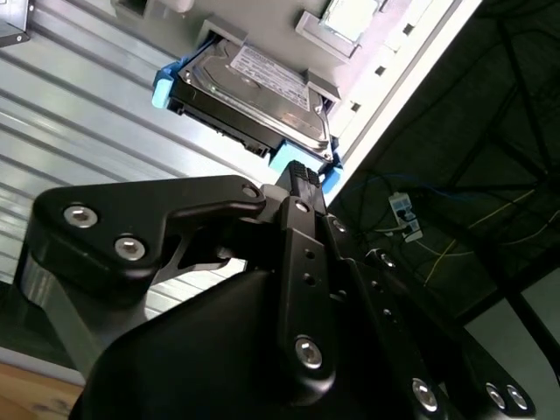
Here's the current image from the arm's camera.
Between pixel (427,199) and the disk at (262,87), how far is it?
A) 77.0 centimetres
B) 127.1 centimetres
B
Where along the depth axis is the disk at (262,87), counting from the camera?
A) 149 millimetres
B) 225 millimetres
B
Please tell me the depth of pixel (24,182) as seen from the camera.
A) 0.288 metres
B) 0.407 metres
B
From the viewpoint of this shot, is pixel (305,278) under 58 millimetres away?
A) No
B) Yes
A
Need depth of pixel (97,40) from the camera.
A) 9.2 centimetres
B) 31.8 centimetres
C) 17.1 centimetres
B
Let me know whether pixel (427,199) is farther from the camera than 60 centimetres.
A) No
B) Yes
B
